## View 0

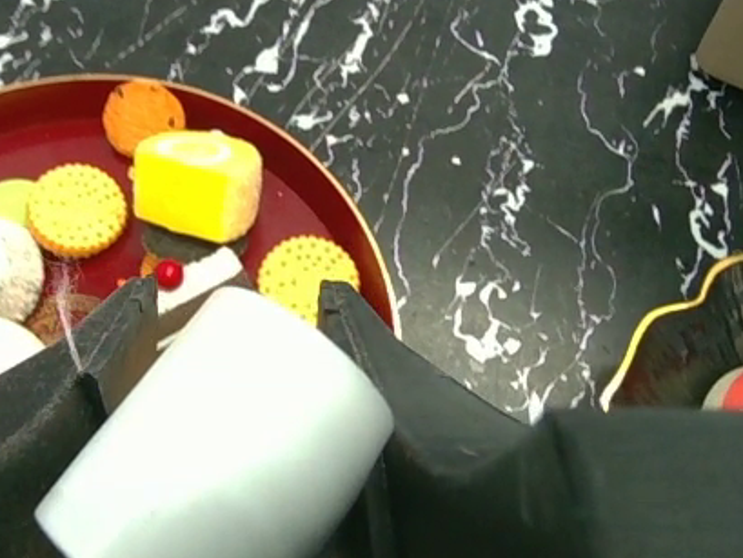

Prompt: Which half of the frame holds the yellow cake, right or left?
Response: left

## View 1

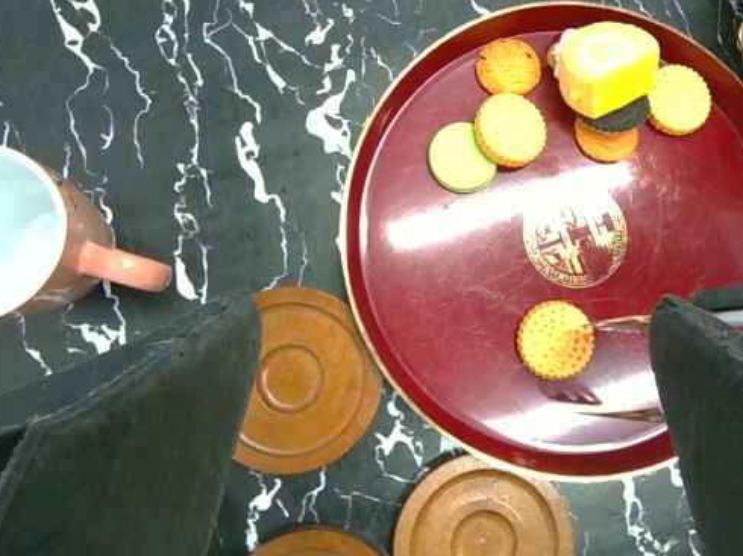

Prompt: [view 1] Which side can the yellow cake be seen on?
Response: right

